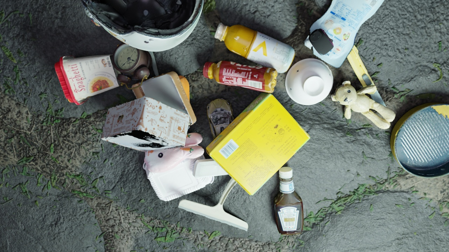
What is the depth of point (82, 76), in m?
0.728
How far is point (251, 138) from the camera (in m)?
0.765
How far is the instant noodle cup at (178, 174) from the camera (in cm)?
88.0
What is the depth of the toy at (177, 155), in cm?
83.0
